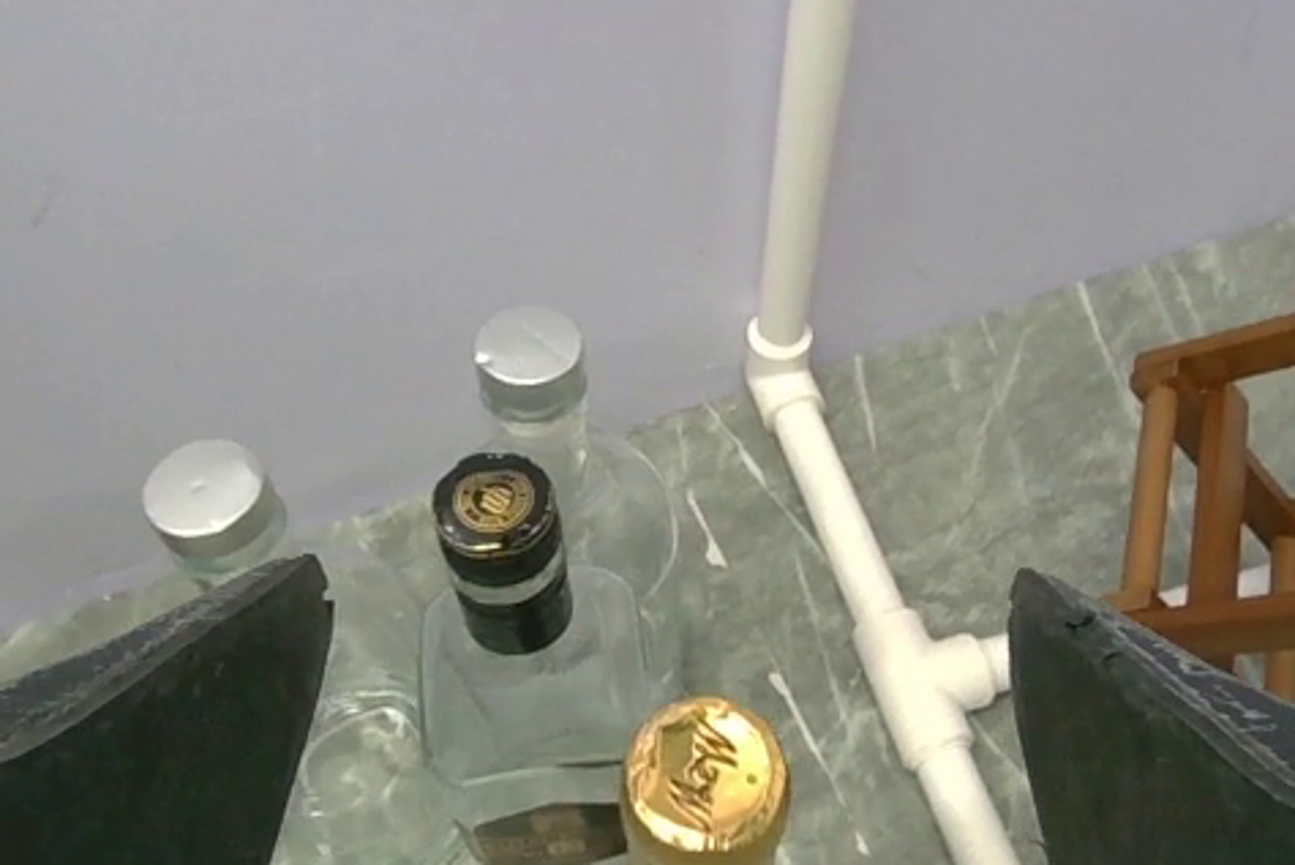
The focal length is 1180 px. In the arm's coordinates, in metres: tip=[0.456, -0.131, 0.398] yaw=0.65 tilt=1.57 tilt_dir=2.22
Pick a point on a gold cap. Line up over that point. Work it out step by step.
Gold cap: at (704, 781)
Where the gripper would land: (670, 774)
Error right in the image ≈ 0.006 m
Error up in the image ≈ -0.001 m
Image right, in the arm's axes = (cos(yaw), sin(yaw)) = (cos(0.65), sin(0.65)) = (0.796, 0.605)
Image up, in the arm's axes = (-sin(yaw), cos(yaw)) = (-0.605, 0.796)
Move = error right × image right + error up × image up = 0.006 × (0.796, 0.605) + (-0.001) × (-0.605, 0.796) = (0.005, 0.003) m
New position = tip + move = (0.456, -0.131) + (0.005, 0.003) = (0.461, -0.128) m
Distance to move = √(0.005² + 0.003²) = 0.006 m
Lined up before the move (within 0.02 m)? 0.006 < 0.02, so yes
